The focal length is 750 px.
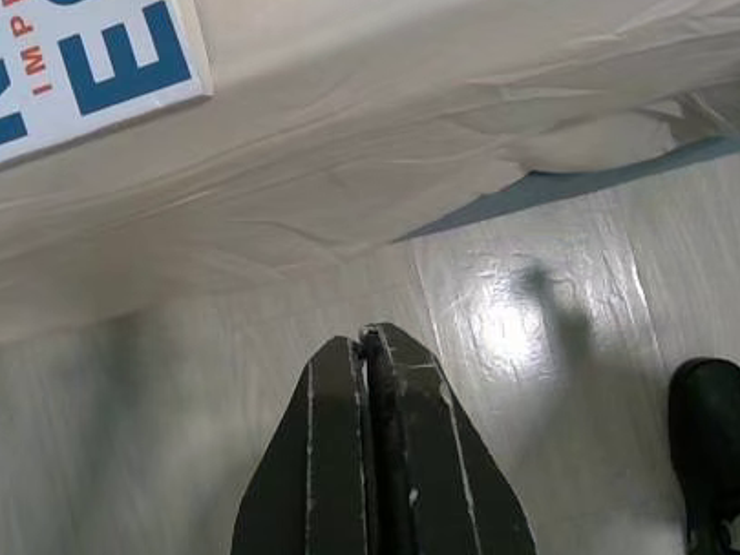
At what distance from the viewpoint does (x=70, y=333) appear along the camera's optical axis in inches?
26.75

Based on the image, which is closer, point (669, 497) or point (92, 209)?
point (92, 209)

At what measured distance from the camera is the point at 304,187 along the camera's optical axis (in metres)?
0.317

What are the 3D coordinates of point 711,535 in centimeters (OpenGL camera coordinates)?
(27.6, -21.0, -61.7)

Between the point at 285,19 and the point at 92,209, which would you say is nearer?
the point at 285,19

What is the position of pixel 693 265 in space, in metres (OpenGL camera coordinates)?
(0.285, 0.011, -0.671)

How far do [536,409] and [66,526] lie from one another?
1.485ft

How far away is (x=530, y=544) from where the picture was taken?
0.227 feet

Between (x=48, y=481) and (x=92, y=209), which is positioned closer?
(x=92, y=209)

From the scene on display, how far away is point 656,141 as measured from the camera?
0.424m

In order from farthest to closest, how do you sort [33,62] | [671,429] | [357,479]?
1. [671,429]
2. [33,62]
3. [357,479]

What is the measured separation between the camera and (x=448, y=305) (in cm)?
67.4

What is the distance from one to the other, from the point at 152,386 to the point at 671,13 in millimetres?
561

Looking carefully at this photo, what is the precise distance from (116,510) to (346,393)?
0.668m

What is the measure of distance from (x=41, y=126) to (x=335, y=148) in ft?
0.347

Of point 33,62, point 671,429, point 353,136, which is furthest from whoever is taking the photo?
point 671,429

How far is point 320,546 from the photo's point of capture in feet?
0.219

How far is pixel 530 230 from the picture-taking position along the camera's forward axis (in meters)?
0.674

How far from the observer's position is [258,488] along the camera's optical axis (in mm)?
76

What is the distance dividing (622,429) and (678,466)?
53mm

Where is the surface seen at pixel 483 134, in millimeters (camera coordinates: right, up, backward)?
(45, 59, -302)

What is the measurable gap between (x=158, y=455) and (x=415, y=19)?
0.551 meters

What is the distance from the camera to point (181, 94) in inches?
9.00
